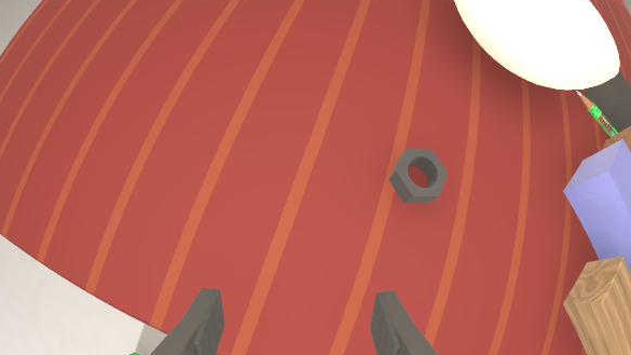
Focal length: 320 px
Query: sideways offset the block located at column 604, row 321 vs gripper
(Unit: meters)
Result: 0.183 m to the right
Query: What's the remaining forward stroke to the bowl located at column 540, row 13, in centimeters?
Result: 13.5 cm
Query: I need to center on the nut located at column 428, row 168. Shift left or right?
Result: right
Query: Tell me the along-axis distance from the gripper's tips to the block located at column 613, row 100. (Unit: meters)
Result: 0.091 m
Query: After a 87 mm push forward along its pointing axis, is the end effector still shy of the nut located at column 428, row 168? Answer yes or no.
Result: no
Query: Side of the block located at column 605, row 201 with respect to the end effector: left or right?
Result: right
